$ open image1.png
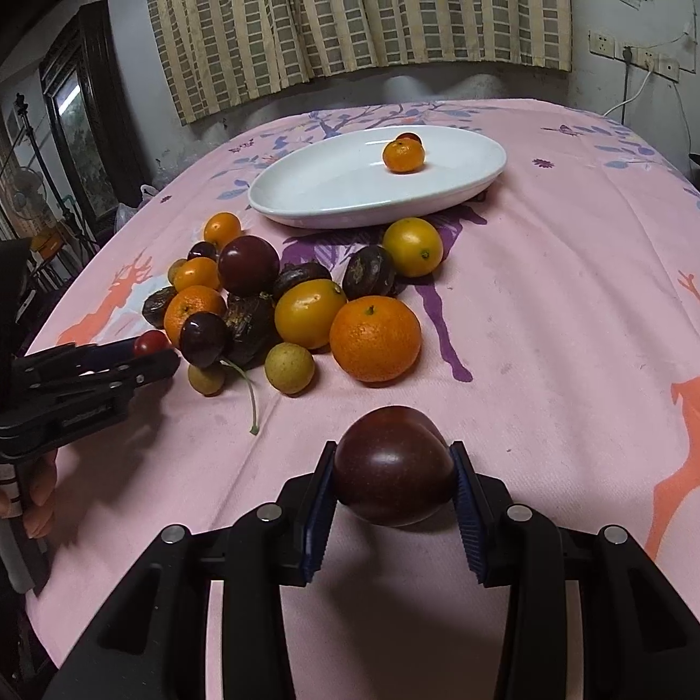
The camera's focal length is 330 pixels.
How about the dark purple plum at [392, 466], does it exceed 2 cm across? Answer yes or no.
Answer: Yes.
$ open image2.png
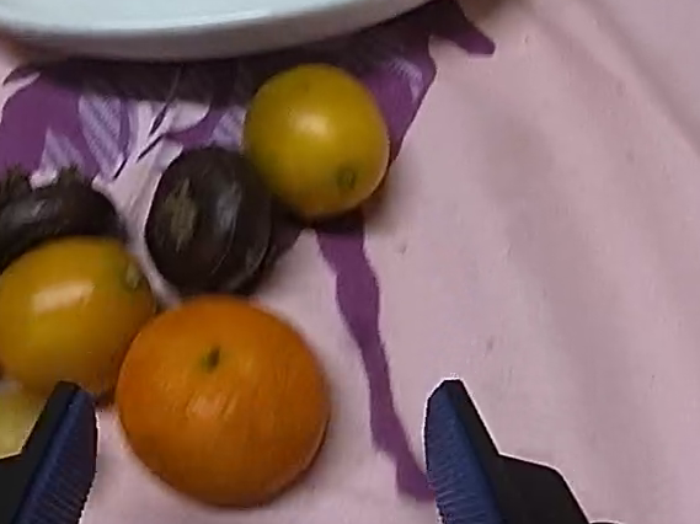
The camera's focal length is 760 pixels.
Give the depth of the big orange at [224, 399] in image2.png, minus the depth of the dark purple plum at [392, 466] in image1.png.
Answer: 4.3 cm.
